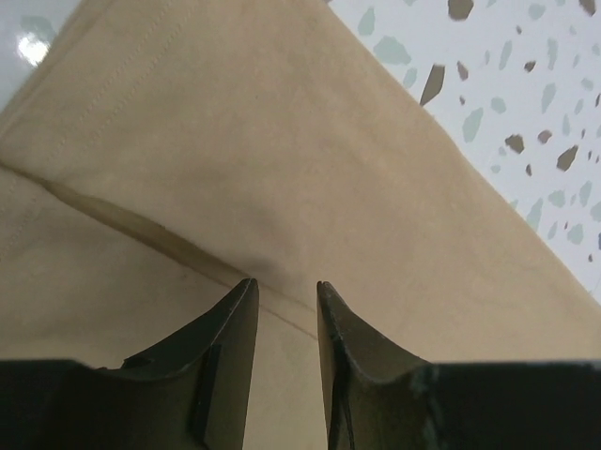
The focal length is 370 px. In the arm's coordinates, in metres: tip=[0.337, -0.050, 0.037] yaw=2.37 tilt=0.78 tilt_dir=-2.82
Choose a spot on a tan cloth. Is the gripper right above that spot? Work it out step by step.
Tan cloth: at (194, 145)
Going straight down, the gripper lands at: (264, 271)
Gap right in the picture ≈ -0.029 m
Gap up in the picture ≈ 0.057 m
Picture right, in the arm's axes = (cos(yaw), sin(yaw)) = (cos(2.37), sin(2.37)) = (-0.717, 0.697)
Picture up, in the arm's axes = (-sin(yaw), cos(yaw)) = (-0.697, -0.717)
Move = gap right × picture right + gap up × picture up = -0.029 × (-0.717, 0.697) + 0.057 × (-0.697, -0.717) = (-0.019, -0.061) m
Goal = tip + move = (0.337, -0.050) + (-0.019, -0.061) = (0.318, -0.111) m
Distance to move = √((-0.019)² + (-0.061)²) = 0.064 m
Lined up (within 0.02 m)? 0.064 ≥ 0.02, so no
